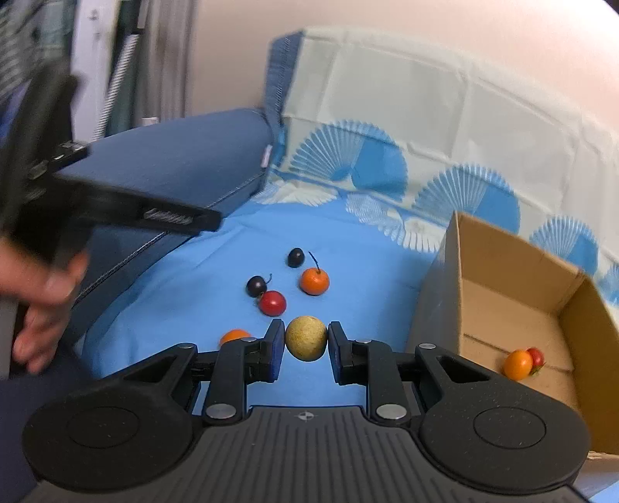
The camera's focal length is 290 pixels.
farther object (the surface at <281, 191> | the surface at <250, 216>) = The surface at <281, 191>
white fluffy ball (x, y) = Not in view
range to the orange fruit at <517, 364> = 262 mm
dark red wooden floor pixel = No dark red wooden floor visible
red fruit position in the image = <273, 303>
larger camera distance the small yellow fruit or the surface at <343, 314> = The surface at <343, 314>
